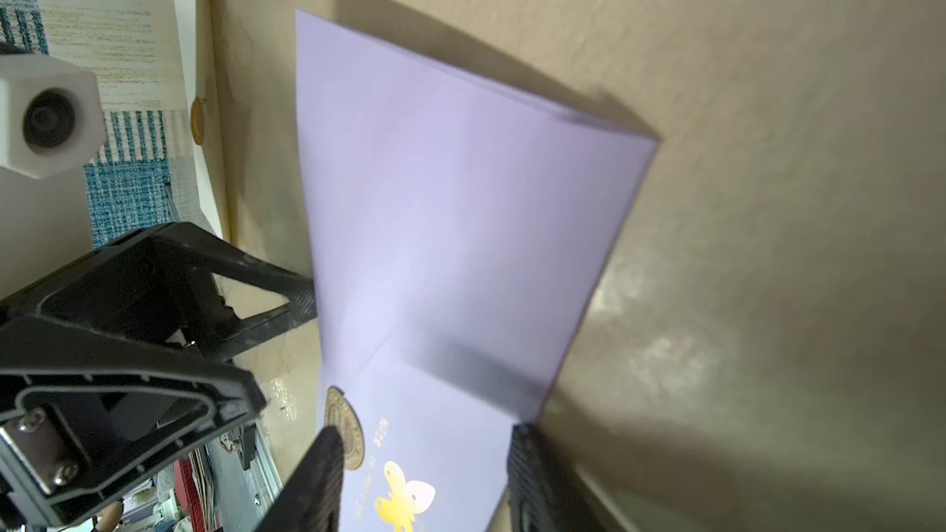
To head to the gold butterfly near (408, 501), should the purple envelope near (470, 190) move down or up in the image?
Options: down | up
down
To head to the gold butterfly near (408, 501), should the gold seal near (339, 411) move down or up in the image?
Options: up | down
down
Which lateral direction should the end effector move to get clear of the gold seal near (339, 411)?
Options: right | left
right
